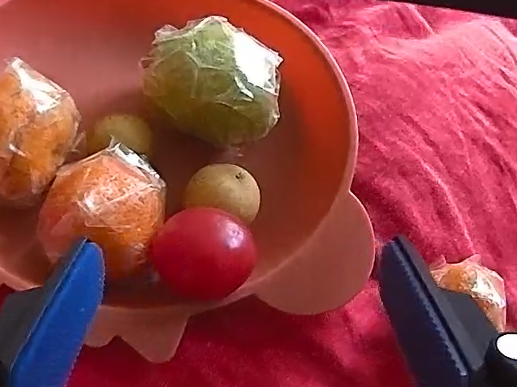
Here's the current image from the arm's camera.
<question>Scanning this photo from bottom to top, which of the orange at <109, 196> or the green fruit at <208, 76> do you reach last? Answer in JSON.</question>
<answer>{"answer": "the green fruit"}</answer>
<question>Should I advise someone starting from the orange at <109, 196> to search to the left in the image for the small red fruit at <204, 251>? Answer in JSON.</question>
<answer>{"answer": "no"}</answer>
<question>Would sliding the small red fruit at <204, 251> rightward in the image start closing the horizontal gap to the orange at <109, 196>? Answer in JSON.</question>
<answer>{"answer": "no"}</answer>
